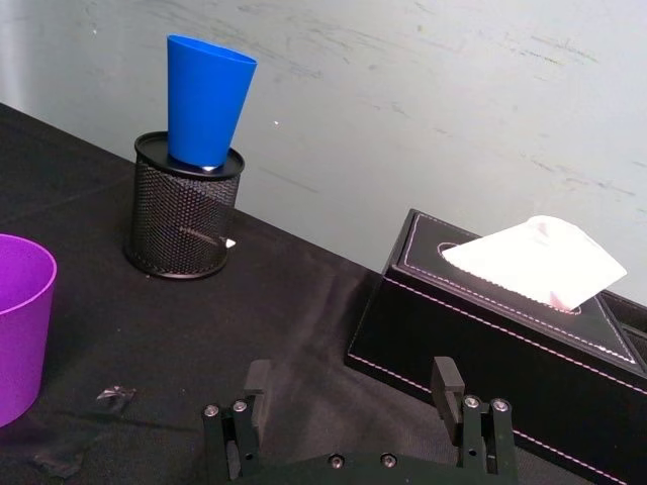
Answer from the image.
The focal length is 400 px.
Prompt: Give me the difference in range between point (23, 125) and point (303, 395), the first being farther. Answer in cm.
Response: ~21.9 cm

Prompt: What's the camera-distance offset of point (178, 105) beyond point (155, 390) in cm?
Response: ~4.1 cm

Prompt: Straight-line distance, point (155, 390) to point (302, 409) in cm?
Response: ~9.2 cm

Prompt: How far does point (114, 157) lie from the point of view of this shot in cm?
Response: ~48.8 cm

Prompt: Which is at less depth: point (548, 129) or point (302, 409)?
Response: point (302, 409)

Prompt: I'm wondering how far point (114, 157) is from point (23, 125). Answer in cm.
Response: ~12.0 cm

